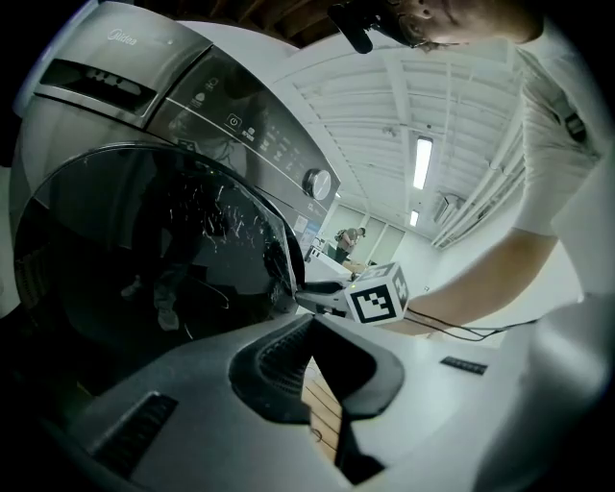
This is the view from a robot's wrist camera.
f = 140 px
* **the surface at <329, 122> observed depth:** 2.26 metres
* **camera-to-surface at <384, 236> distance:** 4.85 metres
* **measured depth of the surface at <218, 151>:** 0.14 metres
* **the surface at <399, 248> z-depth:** 4.57 metres
